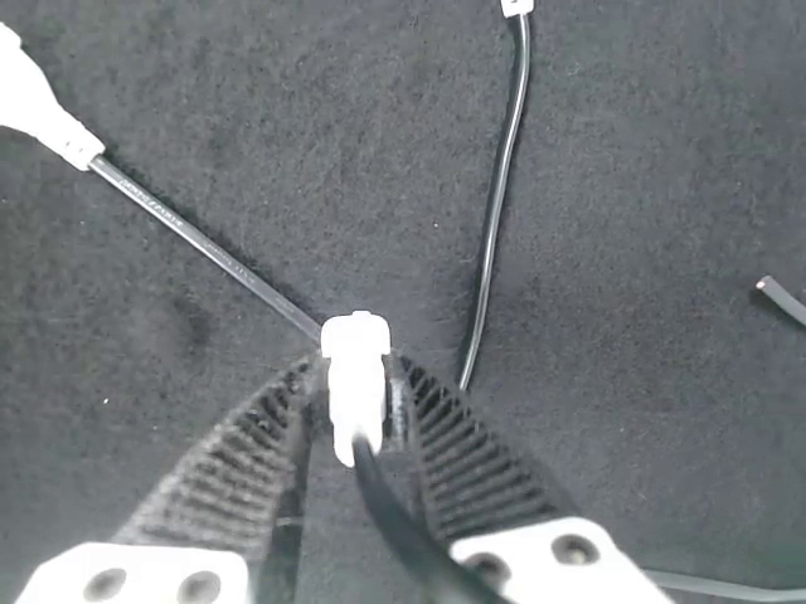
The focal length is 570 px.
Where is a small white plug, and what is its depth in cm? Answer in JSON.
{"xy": [355, 384], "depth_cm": 11.6}
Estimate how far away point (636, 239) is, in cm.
17.5
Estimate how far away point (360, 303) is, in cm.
17.2
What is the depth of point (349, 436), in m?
0.115
